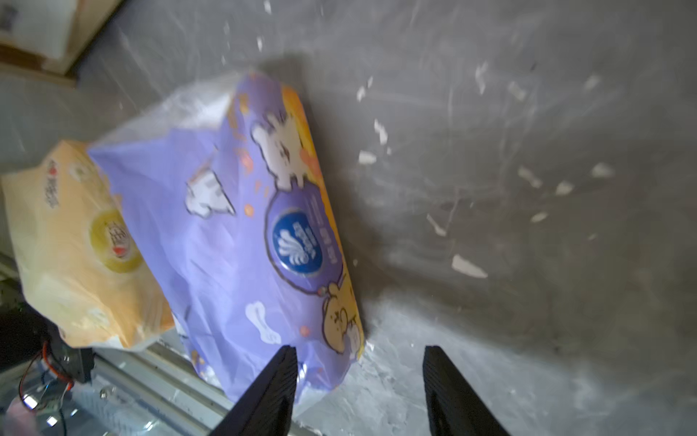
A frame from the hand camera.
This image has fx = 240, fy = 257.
**Question:** Estimate the left/right move needed to align the gripper with the lavender plastic-wrapped tissue pack seen at (221, 197). Reply in plain English.
**Answer:** The off-center distance of the lavender plastic-wrapped tissue pack seen at (221, 197) from the gripper centerline is 2.3 inches left.

**Question:** How far apart sideways are the gripper tips and the pale yellow pack seen at (90, 286), and in what direction? Reply in plain English.
**Answer:** The left/right displacement of the pale yellow pack seen at (90, 286) relative to the tool tip is 6.4 inches left.

**Question:** 2 inches forward along the gripper axis — would that still leave it short of the lavender plastic-wrapped tissue pack seen at (221, 197)? Yes or no?
**Answer:** No

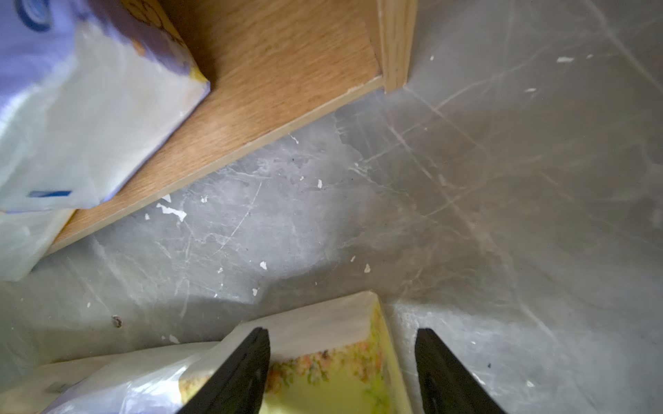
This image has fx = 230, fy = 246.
**Question:** Estimate the left/right move needed to align the gripper with the lavender plastic-wrapped tissue pack seen at (102, 79). Reply in plain English.
**Answer:** The off-center distance of the lavender plastic-wrapped tissue pack seen at (102, 79) from the gripper centerline is 3.3 inches left.

**Question:** 2 inches forward along the gripper axis — would that still leave it short of the lavender plastic-wrapped tissue pack seen at (102, 79)? Yes or no?
**Answer:** No

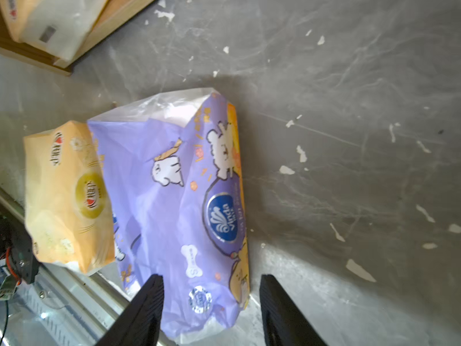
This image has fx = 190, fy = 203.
**Question:** Estimate the left/right move needed to align the gripper with the lavender plastic-wrapped tissue pack seen at (166, 141). Reply in plain English.
**Answer:** The off-center distance of the lavender plastic-wrapped tissue pack seen at (166, 141) from the gripper centerline is 1.0 inches left.

**Question:** 4.8 inches forward along the gripper axis — would that still leave it short of the pale yellow pack seen at (69, 209)? Yes or no?
**Answer:** No

